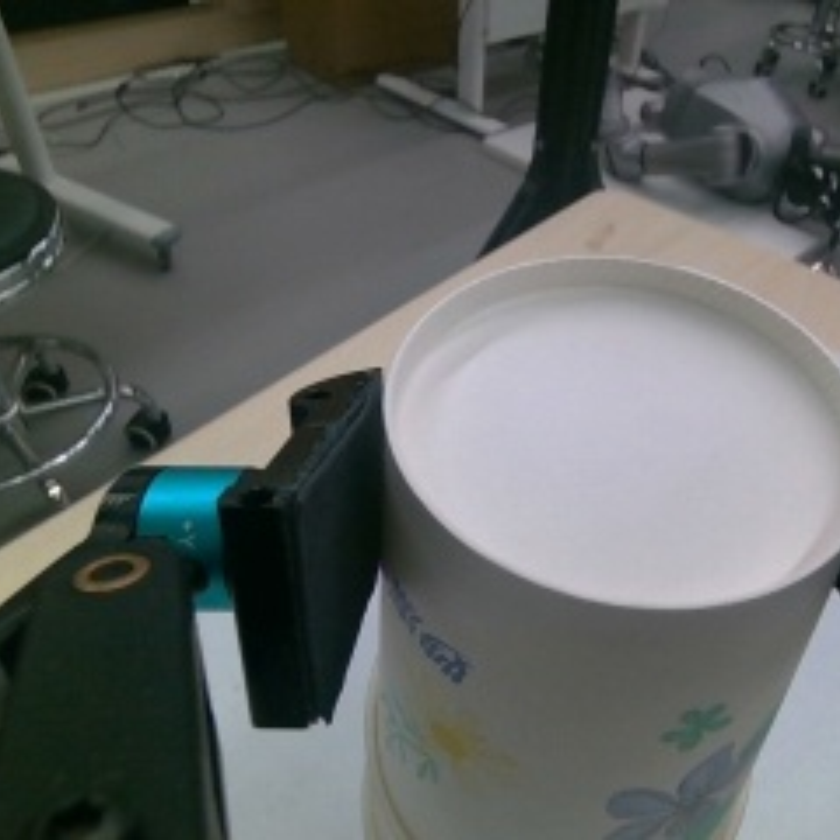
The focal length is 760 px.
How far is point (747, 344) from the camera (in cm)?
10.2
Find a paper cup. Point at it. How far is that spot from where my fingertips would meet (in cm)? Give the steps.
Where the fingertips would meet: pixel (597, 469), depth ≈ 11.4 cm
Paper cup: pixel (631, 463), depth ≈ 8.7 cm
Ahead = object depth - fingertip depth = 8.7 - 11.4 = -2.7 cm
Right of the fingertips ≈ 0.2 cm
Down from the fingertips ≈ -0.2 cm
Distance = √(ahead² + right² + down²) = √((-2.7)² + 0.2² + (-0.2)²) = 2.7 cm
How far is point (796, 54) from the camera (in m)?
2.735
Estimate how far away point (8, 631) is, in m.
0.068
